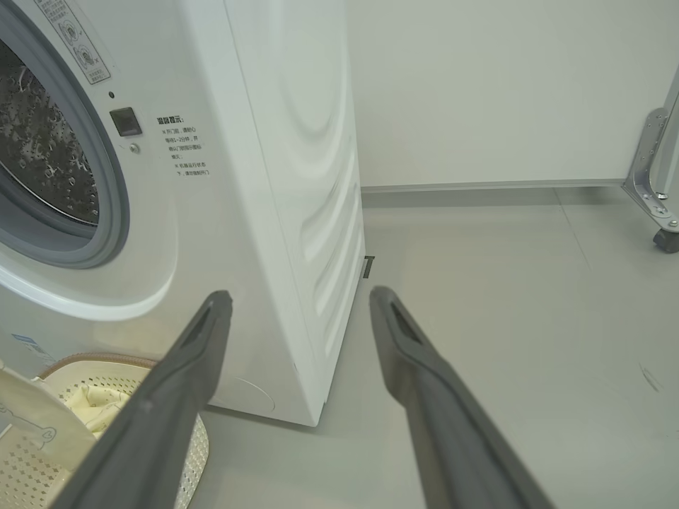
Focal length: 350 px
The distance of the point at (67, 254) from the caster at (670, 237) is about 1034 mm.
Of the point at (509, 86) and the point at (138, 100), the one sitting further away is the point at (509, 86).
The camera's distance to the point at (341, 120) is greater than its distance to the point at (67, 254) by 131 mm.
